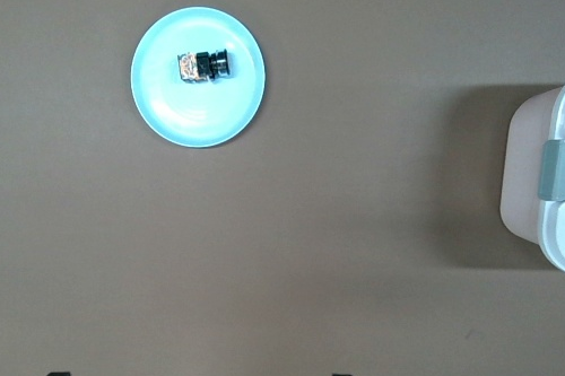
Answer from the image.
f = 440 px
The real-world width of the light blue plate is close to 18.7 cm.
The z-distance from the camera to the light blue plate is 62.1 cm.
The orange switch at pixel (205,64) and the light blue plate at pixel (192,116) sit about 7.2 cm from each other.
